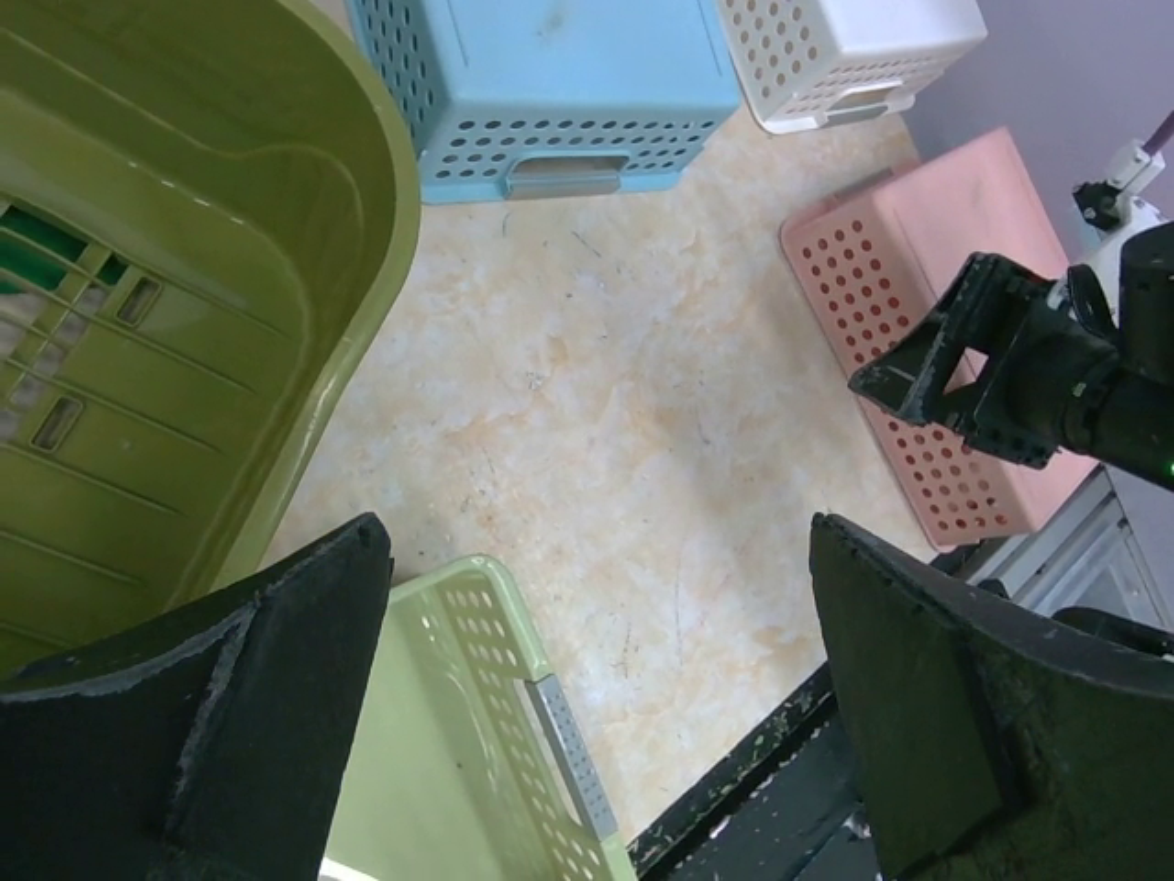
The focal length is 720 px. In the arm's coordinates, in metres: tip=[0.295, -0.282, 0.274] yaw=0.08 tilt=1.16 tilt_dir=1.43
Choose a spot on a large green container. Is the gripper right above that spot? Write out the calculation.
Large green container: at (210, 191)
Spot straight below the gripper: (421, 576)
Offset right in the picture ≈ -0.104 m
Offset up in the picture ≈ 0.178 m
Picture right, in the arm's axes = (cos(yaw), sin(yaw)) = (cos(0.08), sin(0.08)) = (0.997, 0.080)
Picture up, in the arm's axes = (-sin(yaw), cos(yaw)) = (-0.080, 0.997)
Move = offset right · picture right + offset up · picture up = -0.104 · (0.997, 0.080) + 0.178 · (-0.080, 0.997) = (-0.118, 0.169) m
Target = tip + move = (0.295, -0.282) + (-0.118, 0.169) = (0.177, -0.113) m
Distance to move = √((-0.118)² + 0.169²) = 0.206 m
Lined up (within 0.02 m)? 0.206 ≥ 0.02, so no
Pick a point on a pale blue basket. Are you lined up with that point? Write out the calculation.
Pale blue basket: at (527, 100)
Spot straight below the gripper: (421, 576)
Offset right in the picture ≈ 0.035 m
Offset up in the picture ≈ 0.238 m
Picture right, in the arm's axes = (cos(yaw), sin(yaw)) = (cos(0.08), sin(0.08)) = (0.997, 0.080)
Picture up, in the arm's axes = (-sin(yaw), cos(yaw)) = (-0.080, 0.997)
Move = offset right · picture right + offset up · picture up = 0.035 · (0.997, 0.080) + 0.238 · (-0.080, 0.997) = (0.016, 0.240) m
Target = tip + move = (0.295, -0.282) + (0.016, 0.240) = (0.311, -0.042) m
Distance to move = √(0.016² + 0.240²) = 0.241 m
Lined up (within 0.02 m)? 0.241 ≥ 0.02, so no
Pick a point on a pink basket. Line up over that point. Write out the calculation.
Pink basket: at (874, 256)
Spot straight below the gripper: (421, 576)
Offset right in the picture ≈ 0.302 m
Offset up in the picture ≈ 0.227 m
Picture right, in the arm's axes = (cos(yaw), sin(yaw)) = (cos(0.08), sin(0.08)) = (0.997, 0.080)
Picture up, in the arm's axes = (-sin(yaw), cos(yaw)) = (-0.080, 0.997)
Move = offset right · picture right + offset up · picture up = 0.302 · (0.997, 0.080) + 0.227 · (-0.080, 0.997) = (0.283, 0.250) m
Target = tip + move = (0.295, -0.282) + (0.283, 0.250) = (0.578, -0.032) m
Distance to move = √(0.283² + 0.250²) = 0.378 m
Lined up already (within 0.02 m)? 0.378 ≥ 0.02, so no
